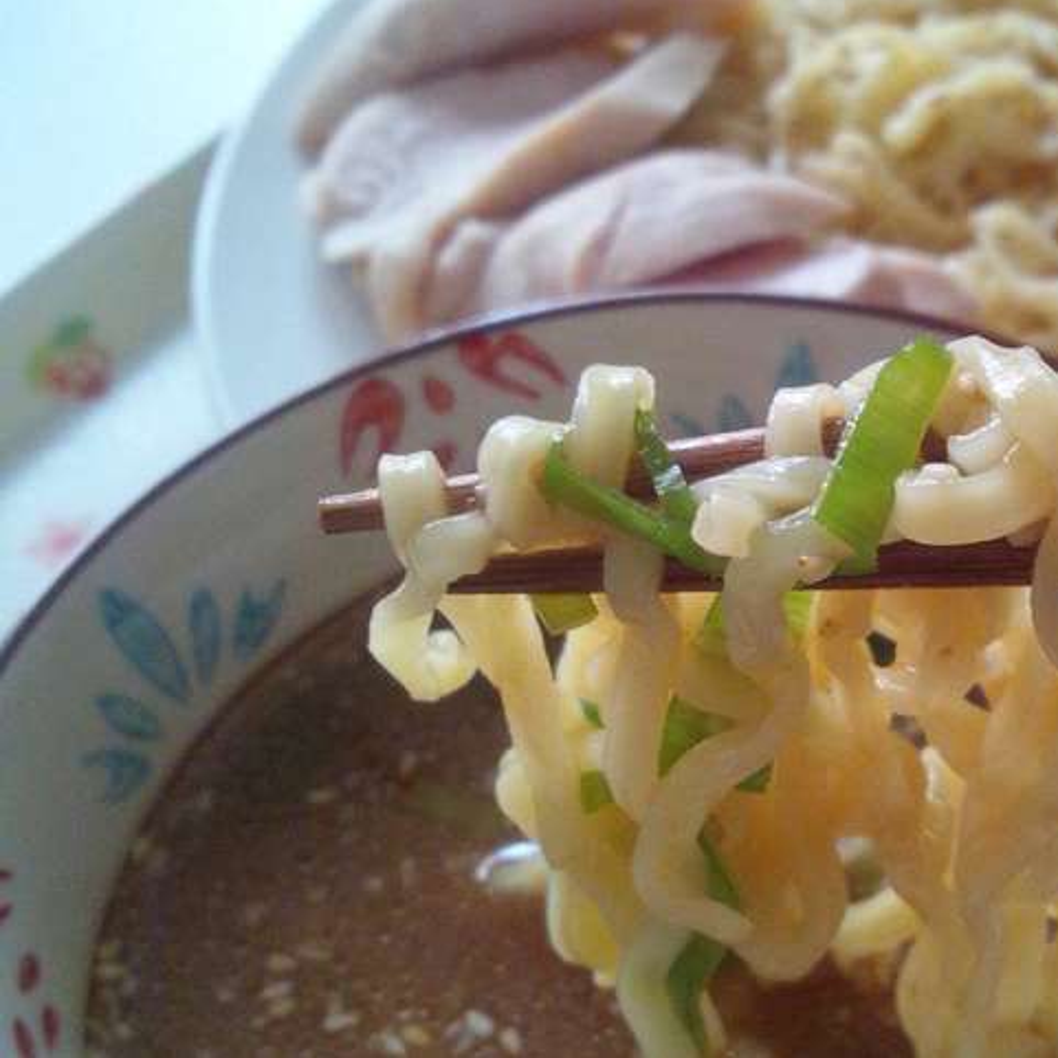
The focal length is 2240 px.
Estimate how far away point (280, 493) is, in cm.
25.3
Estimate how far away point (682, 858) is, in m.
0.206
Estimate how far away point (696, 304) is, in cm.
26.1
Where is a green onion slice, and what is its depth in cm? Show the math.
Pixel: (883, 447)
Edges: (850, 564), (929, 339)
Size in pixels = √((929 − 850)² + (564 − 339)²) = 238 px
True size ≈ 2.0 cm
Depth = focal length × true size ÷ size in pixels = 2240 × 2.0 ÷ 238 = 18.8 cm
